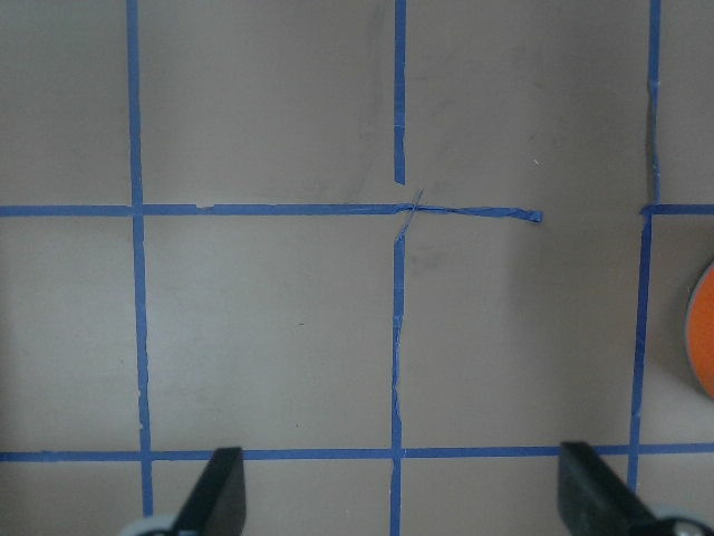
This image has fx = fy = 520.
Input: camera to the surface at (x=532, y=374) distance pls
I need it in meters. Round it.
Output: approximately 0.50 m
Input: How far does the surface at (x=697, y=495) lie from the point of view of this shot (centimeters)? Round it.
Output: approximately 52 cm
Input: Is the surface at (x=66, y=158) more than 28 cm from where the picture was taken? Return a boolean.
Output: true
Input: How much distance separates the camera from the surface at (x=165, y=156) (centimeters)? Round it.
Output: approximately 48 cm
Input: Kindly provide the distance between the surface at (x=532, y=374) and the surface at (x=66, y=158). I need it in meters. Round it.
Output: approximately 0.48 m
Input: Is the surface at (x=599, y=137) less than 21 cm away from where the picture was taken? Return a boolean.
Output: false
